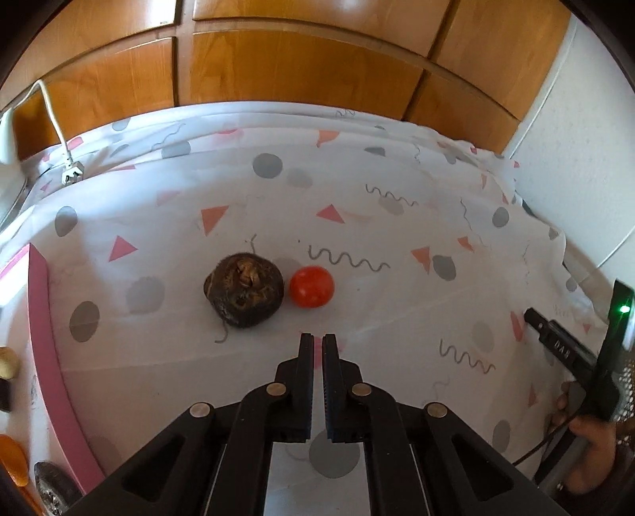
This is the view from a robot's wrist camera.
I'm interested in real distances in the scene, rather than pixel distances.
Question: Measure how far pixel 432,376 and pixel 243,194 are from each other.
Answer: about 21.6 cm

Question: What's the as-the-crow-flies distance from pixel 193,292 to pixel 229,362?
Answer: about 5.3 cm

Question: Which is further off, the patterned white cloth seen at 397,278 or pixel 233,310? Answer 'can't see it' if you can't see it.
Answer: the patterned white cloth seen at 397,278

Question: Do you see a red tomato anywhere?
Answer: yes

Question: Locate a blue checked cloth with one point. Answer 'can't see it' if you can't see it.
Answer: can't see it

